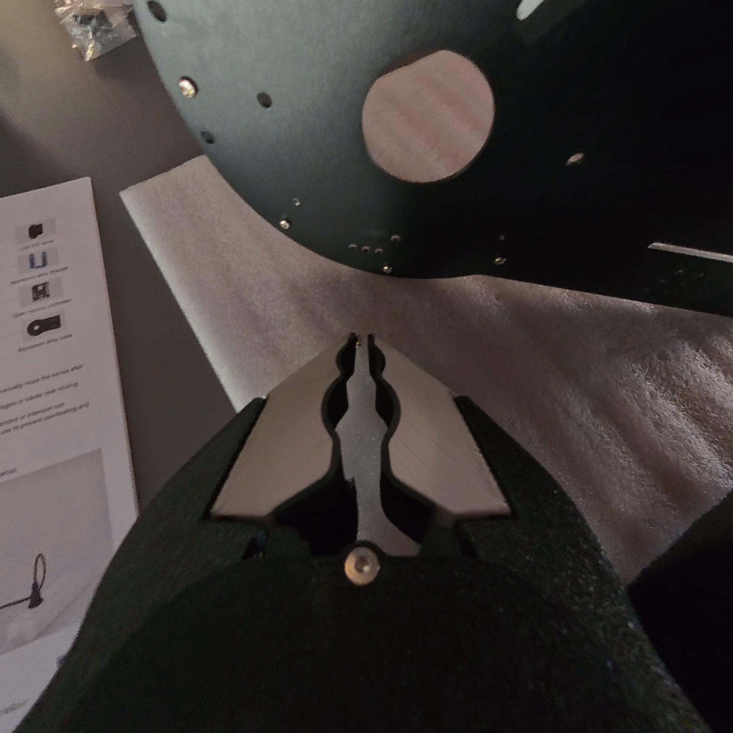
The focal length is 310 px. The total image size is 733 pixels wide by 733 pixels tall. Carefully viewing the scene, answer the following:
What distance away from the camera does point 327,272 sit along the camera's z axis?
0.172 metres

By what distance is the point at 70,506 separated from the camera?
5.50 inches

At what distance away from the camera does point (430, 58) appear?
224 mm

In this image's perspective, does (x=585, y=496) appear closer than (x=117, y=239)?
Yes

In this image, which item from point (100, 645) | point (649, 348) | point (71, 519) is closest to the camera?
point (100, 645)

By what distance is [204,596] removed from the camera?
0.156 feet

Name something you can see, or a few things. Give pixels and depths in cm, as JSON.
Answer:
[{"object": "plate", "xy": [309, 119], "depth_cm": 9.7}]

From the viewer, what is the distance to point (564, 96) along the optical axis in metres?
0.083

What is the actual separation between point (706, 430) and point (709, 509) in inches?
1.45

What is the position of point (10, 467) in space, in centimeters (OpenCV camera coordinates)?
(-16.6, 4.7, 14.3)

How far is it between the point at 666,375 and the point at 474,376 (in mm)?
99

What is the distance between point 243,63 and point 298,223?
6.0 centimetres

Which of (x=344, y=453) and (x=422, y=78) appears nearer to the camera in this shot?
(x=344, y=453)

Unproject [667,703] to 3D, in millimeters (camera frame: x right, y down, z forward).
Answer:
(40, 45, 41)

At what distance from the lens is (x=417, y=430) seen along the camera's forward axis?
8.3cm

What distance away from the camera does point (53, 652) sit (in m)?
0.124

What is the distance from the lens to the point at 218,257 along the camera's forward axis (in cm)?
17.4

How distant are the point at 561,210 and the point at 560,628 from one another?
0.130m
